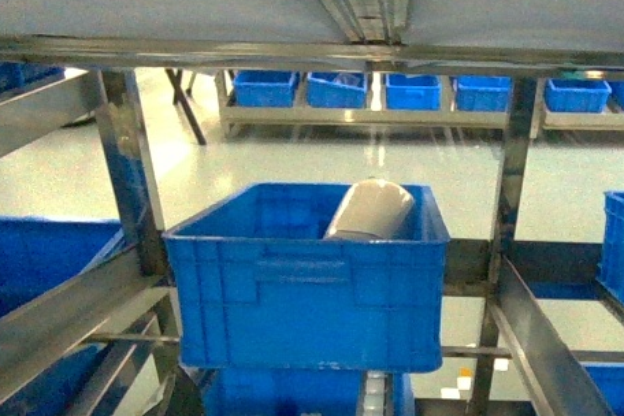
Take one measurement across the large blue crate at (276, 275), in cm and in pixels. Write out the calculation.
True size ~ 30.1 cm
Edges: (176, 274), (443, 279)
Size in pixels = sqrt((443 - 176)**2 + (279 - 274)**2) = 267 px
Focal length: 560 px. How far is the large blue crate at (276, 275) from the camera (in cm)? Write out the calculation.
Depth = focal length * true size / size in pixels = 560 * 30.1 / 267 = 63.1 cm
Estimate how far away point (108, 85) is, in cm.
86.7
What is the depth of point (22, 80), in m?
0.769
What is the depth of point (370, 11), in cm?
24.2
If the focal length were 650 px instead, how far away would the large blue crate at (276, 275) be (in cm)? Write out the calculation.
Depth = focal length * true size / size in pixels = 650 * 30.1 / 267 = 73.3 cm
